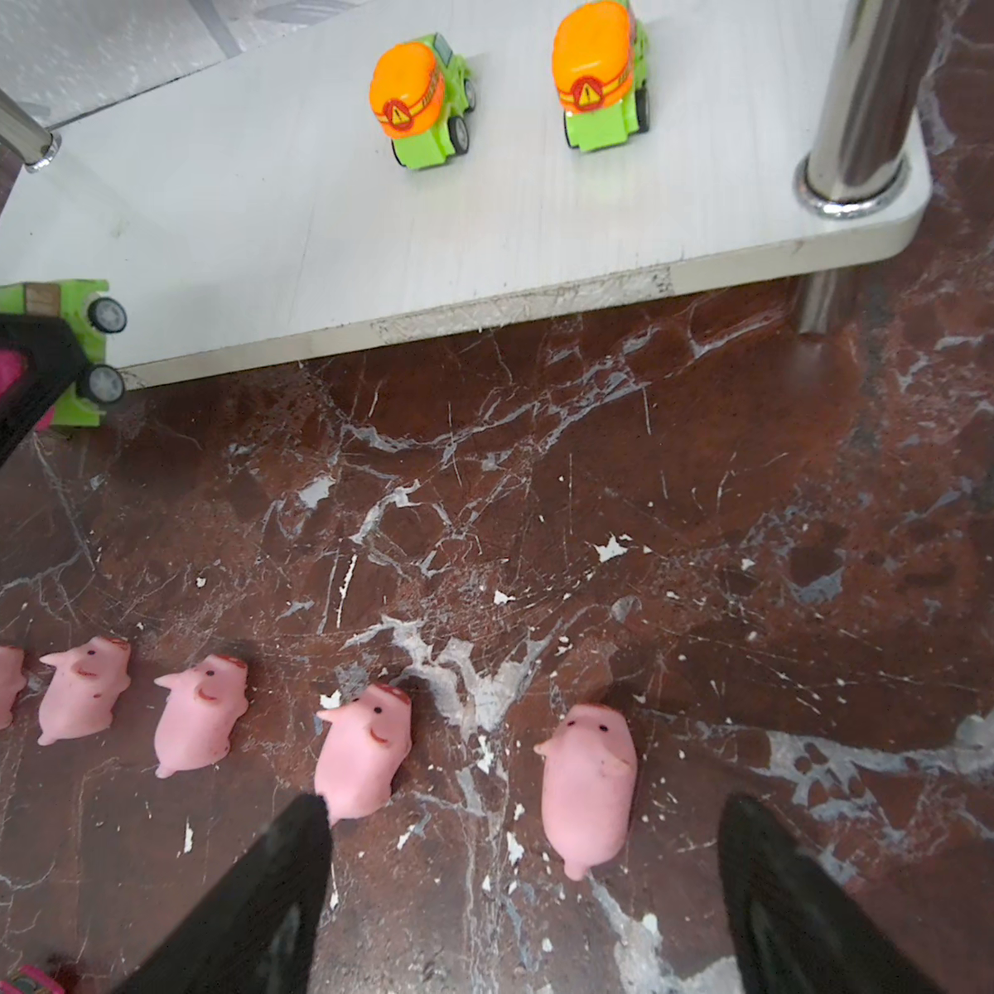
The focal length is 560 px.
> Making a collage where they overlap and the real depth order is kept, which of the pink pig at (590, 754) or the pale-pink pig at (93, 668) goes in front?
the pink pig
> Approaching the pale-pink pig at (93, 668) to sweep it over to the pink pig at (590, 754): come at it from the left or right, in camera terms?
left
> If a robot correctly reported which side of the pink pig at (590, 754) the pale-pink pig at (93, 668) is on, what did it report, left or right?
left
